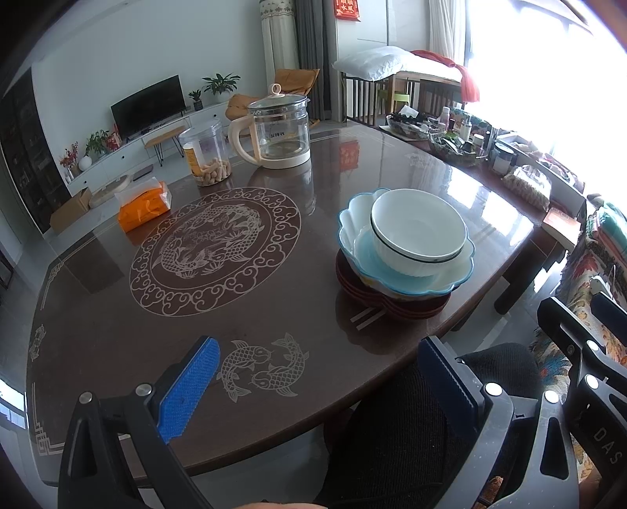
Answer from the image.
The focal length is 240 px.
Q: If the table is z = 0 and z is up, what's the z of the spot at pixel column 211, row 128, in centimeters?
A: 15
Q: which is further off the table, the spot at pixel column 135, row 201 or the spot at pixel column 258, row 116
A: spot at pixel column 258, row 116
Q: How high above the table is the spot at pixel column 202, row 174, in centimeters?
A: 4
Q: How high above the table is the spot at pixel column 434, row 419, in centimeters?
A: 5
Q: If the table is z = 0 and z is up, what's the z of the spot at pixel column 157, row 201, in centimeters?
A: 4
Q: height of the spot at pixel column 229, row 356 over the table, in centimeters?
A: 0
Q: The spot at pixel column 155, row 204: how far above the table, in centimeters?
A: 3
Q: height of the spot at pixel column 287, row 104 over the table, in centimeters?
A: 17
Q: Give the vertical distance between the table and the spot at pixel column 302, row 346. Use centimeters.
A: 0
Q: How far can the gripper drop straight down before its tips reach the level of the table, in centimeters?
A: 16
